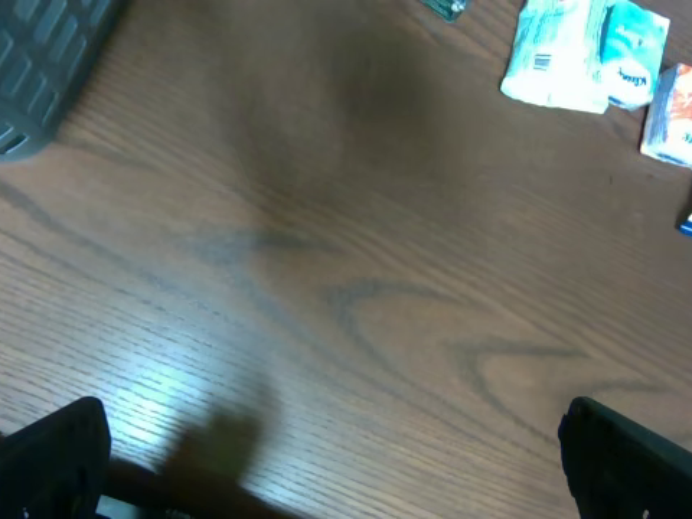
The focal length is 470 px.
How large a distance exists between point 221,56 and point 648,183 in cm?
36.3

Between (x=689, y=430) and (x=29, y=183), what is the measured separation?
0.55 metres

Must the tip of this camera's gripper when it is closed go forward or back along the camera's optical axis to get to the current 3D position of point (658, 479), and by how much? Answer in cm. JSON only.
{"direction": "back", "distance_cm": 2.6}

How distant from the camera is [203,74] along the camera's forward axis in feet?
1.09

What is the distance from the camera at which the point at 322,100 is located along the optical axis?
34.9 centimetres

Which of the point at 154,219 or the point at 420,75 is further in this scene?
the point at 420,75

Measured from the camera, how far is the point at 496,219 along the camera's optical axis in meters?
0.37

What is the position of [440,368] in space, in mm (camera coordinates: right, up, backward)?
(71, -82, -357)

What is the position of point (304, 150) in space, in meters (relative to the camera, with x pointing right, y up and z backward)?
(-0.031, 0.080, -0.345)

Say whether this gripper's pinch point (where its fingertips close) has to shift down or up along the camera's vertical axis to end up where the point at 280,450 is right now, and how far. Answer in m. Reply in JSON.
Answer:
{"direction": "down", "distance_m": 0.101}

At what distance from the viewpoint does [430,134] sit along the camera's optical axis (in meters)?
0.37

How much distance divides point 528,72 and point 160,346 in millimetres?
338

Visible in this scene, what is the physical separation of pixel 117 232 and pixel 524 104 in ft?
1.07

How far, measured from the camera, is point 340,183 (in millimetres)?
349

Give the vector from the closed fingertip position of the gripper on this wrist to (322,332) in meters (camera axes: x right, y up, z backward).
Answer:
(-0.014, -0.019, -0.245)

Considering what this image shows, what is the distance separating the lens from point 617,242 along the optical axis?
15.52 inches

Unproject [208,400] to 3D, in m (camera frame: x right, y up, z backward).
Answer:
(-0.096, -0.098, -0.321)

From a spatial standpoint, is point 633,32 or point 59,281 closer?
point 59,281

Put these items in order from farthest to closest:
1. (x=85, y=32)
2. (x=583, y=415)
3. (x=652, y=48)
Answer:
(x=652, y=48) → (x=85, y=32) → (x=583, y=415)

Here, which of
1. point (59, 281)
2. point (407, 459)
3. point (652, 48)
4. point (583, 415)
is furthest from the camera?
point (652, 48)

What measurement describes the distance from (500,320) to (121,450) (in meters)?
0.29

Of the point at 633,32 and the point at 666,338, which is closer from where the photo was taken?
the point at 633,32

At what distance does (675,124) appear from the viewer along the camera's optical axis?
1.239 ft

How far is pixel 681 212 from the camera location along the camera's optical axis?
40.9 cm

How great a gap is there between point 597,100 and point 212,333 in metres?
0.34

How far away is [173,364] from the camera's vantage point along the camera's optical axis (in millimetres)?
318

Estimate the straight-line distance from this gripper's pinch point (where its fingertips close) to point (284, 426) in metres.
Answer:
0.25
